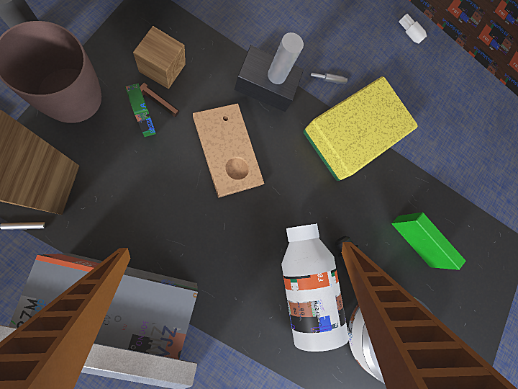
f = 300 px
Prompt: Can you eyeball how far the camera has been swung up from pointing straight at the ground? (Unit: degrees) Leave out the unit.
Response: 15

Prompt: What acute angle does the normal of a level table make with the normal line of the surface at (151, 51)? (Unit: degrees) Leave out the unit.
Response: 0

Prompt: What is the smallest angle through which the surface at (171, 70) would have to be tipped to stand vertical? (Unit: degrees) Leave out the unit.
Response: 1

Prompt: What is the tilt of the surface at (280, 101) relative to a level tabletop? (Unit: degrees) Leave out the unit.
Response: 90

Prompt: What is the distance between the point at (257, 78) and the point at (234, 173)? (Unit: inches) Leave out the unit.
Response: 3.9

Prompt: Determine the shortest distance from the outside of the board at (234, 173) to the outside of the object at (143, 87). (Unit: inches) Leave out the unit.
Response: 0.5

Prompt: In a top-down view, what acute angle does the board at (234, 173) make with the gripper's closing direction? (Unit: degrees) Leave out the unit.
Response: 73

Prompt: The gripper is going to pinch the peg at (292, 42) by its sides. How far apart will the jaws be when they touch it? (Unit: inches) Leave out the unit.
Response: 0.8

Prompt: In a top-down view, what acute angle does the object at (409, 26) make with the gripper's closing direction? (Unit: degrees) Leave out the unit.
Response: 48

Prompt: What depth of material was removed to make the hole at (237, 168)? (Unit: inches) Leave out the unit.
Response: 0.2

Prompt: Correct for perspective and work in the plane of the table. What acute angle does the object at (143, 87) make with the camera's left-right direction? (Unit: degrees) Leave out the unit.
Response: 35

